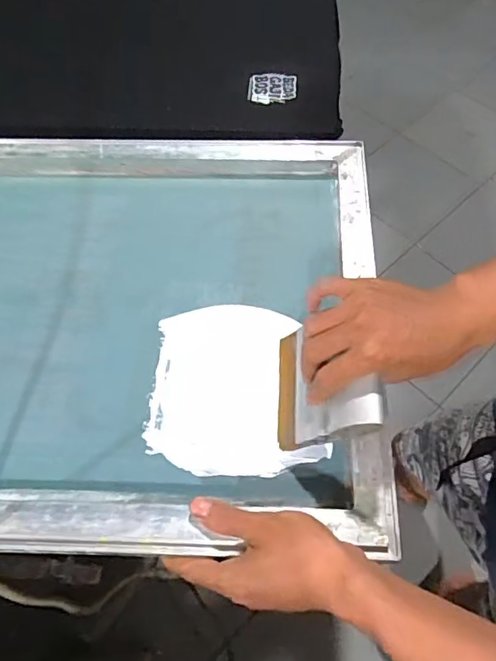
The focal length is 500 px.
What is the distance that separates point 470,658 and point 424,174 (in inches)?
67.80

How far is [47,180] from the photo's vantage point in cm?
64.6

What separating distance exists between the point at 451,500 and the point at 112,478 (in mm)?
436

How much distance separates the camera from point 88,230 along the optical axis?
0.609 m

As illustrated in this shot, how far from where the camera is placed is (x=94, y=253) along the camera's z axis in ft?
1.955

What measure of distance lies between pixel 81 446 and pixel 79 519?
7.0 centimetres

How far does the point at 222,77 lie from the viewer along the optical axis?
990 millimetres

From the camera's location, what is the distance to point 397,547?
16.49 inches

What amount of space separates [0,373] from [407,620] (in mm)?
421

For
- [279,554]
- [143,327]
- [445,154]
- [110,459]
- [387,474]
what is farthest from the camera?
[445,154]

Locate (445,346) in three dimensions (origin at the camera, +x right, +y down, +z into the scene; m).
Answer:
(0.153, 0.007, 0.377)

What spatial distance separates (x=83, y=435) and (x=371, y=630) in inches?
11.41

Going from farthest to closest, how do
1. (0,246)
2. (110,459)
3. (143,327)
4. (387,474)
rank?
(0,246)
(143,327)
(110,459)
(387,474)

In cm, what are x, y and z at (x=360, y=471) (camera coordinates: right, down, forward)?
(9.7, 11.1, 43.9)

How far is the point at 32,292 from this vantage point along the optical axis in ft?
1.898

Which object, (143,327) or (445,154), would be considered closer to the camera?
(143,327)

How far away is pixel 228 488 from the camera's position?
47.1 centimetres

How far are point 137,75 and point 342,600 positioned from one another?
1003 mm

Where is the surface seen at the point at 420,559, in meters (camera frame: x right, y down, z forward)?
(0.435, 0.539, 1.309)

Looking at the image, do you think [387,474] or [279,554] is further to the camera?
[387,474]

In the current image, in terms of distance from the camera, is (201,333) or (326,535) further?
(201,333)

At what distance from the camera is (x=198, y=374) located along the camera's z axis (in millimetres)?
519

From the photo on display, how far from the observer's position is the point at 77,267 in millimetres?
590
